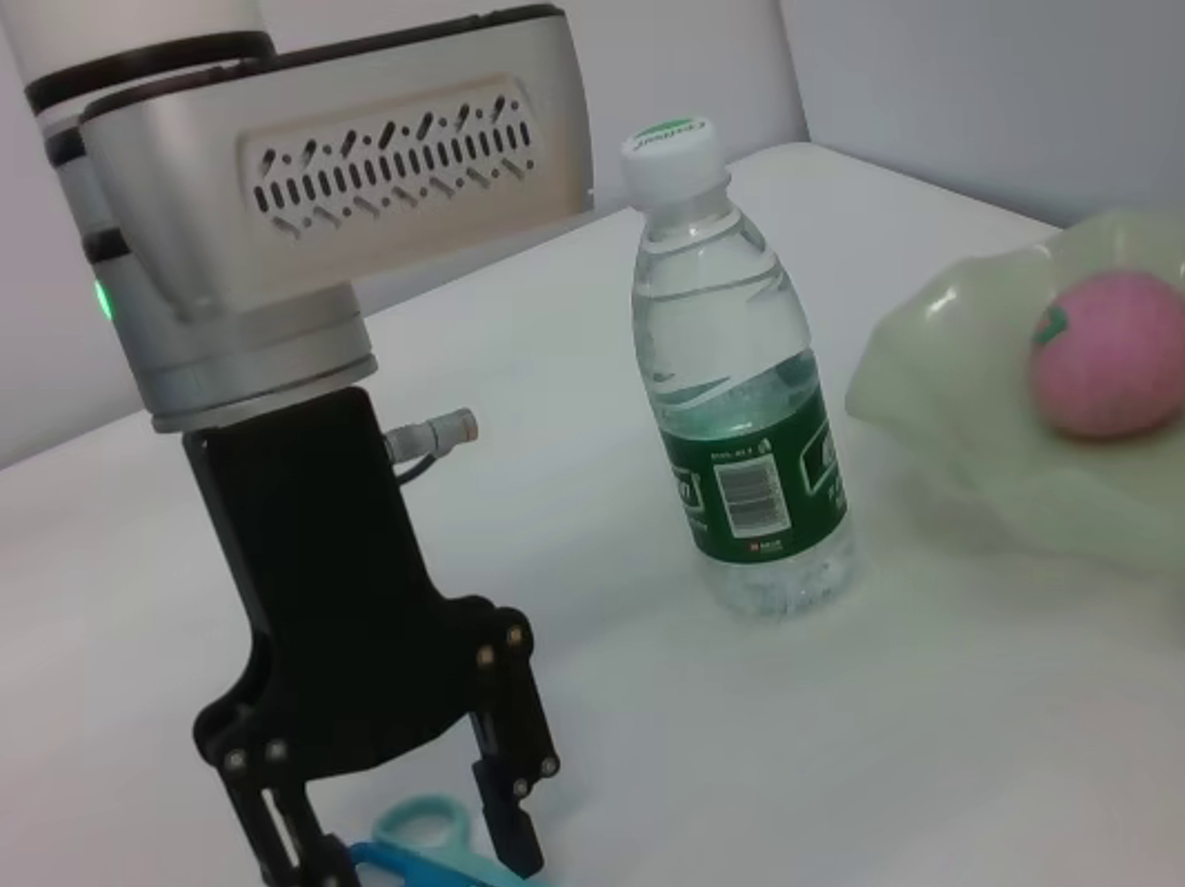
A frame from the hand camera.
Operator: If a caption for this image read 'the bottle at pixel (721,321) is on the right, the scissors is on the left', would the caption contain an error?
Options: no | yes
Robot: no
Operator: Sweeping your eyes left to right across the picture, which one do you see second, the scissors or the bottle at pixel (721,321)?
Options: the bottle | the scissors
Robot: the bottle
